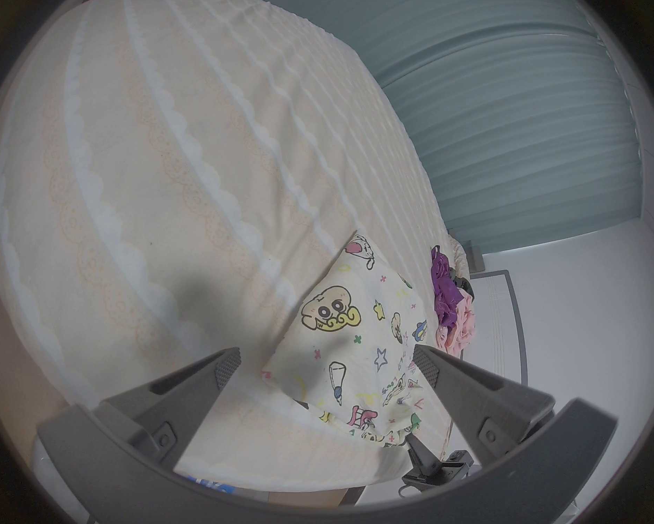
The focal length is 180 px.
Operator: What's nearer the camera in this picture, point [318, 235] or point [349, 144]?
Robot: Point [318, 235].
Operator: Compared with point [333, 203], is point [376, 358] farther from the camera? (Y/N)
Robot: N.
Operator: Depth order question: does point [334, 137] come after point [278, 174] going away from the camera? (Y/N)
Robot: Y.
Operator: depth from camera for point [360, 388]
Robot: About 14.3 cm.
Operator: In the actual world, point [333, 203] is how far from point [376, 358]?
Robot: About 17.6 cm.
